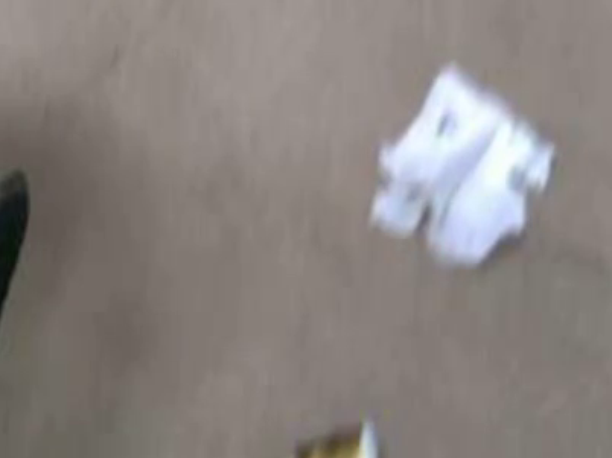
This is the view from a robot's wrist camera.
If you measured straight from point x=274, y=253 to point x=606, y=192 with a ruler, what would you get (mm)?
219mm
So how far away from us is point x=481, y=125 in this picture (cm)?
48.6cm
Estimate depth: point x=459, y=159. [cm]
47.7cm
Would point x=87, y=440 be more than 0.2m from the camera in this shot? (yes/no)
yes
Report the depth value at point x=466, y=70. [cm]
51.0cm
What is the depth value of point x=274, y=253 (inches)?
18.0in
